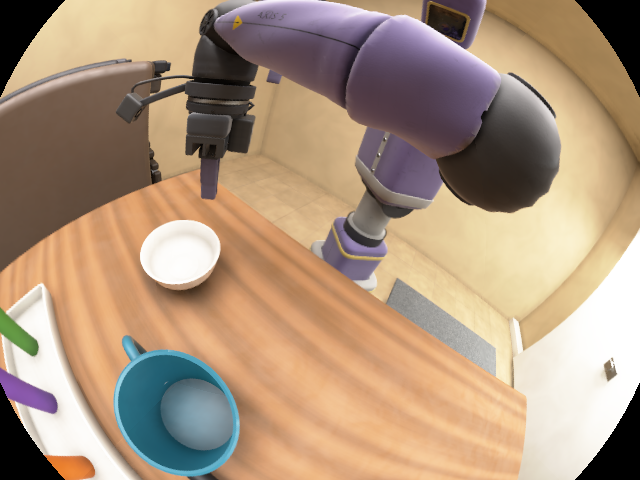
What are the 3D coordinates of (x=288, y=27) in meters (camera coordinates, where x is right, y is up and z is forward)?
(-0.016, 0.108, 0.067)

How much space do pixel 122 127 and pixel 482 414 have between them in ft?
3.114

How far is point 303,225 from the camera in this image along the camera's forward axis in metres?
1.829

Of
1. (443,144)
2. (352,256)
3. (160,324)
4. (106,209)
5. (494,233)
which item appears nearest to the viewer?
(443,144)

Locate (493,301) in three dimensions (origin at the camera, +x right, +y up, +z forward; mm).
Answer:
(2054, -728, 1830)

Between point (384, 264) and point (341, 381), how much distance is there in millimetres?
1673

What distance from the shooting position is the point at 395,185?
0.377 metres

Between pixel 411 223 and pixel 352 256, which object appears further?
pixel 411 223

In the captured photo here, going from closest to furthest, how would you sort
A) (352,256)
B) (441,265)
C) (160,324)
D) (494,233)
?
(160,324) → (352,256) → (494,233) → (441,265)

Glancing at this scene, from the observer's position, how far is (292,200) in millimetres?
2072

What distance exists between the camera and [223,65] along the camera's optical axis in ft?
0.382

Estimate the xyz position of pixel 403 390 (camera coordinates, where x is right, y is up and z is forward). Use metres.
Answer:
(0.112, -0.201, 0.217)

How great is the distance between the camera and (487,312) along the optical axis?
176.5 centimetres

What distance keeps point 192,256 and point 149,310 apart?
101mm

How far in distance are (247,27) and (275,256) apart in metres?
0.297

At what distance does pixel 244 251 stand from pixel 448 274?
2345 millimetres

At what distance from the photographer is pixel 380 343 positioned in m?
0.267

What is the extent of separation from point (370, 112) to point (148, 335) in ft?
0.946

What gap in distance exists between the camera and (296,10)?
6.3 centimetres

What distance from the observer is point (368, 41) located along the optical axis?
54 mm

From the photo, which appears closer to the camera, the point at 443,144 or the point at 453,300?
the point at 443,144

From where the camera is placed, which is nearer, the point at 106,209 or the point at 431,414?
the point at 431,414

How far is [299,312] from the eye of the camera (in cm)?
26.8
